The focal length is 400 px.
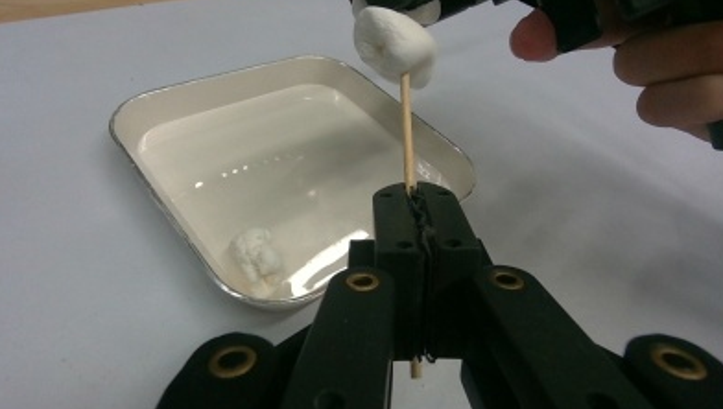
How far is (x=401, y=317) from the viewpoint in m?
0.077

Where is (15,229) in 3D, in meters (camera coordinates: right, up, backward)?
(-0.148, -0.011, -0.174)

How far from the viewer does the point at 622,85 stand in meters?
0.383

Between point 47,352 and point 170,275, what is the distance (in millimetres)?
47

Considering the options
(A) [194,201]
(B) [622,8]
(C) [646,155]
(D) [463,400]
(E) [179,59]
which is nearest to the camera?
(B) [622,8]

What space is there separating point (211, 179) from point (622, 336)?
8.62 inches

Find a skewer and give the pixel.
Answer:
[406, 129]

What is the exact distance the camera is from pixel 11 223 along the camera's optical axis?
0.175 meters

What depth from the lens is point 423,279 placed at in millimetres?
79

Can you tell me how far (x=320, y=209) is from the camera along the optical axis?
0.207 metres

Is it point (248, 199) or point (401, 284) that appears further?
point (248, 199)

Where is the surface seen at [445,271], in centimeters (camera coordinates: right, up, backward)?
(1.6, -1.3, -7.7)

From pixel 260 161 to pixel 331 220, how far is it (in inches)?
2.17

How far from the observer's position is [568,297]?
0.653 feet

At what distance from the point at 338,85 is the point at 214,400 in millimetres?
253

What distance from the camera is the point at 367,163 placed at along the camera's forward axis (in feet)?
0.777

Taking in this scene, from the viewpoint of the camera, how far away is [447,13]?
14.7 cm

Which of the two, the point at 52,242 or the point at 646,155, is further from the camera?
the point at 646,155
